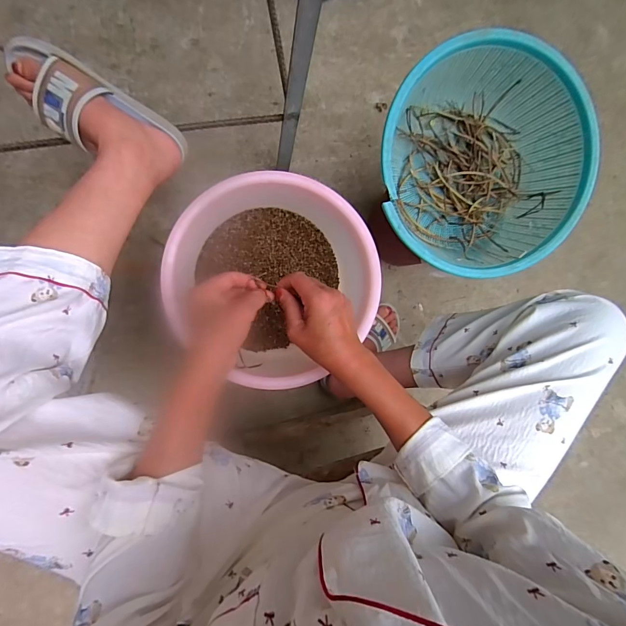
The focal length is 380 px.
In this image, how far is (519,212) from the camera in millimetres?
627

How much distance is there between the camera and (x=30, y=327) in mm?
355

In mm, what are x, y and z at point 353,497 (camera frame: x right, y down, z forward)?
(43, 196, 401)

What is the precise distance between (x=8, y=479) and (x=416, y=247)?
1.703ft

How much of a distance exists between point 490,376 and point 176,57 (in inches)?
34.17

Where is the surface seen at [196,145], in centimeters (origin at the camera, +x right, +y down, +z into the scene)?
(-24.8, -35.5, 80.0)

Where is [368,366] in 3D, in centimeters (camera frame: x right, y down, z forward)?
(6.1, 5.9, 41.8)

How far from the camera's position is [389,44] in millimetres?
856

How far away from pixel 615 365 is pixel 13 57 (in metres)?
0.859

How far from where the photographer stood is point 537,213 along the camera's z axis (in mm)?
610

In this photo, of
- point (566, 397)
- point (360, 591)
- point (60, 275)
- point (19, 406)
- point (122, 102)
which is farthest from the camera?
point (122, 102)

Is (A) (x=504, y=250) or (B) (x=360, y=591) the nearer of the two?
(B) (x=360, y=591)

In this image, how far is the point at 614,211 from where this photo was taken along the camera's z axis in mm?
950

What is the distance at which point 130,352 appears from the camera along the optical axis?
796mm

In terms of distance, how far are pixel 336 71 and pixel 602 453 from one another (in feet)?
3.655

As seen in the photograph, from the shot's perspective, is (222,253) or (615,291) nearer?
(222,253)

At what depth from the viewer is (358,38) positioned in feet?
2.777

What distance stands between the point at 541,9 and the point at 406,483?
1131 mm

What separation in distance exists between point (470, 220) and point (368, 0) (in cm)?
59.9

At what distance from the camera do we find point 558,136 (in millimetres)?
583

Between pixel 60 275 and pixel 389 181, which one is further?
pixel 389 181

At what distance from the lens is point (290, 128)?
630 millimetres

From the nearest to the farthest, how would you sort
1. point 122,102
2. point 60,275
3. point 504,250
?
point 60,275 < point 122,102 < point 504,250
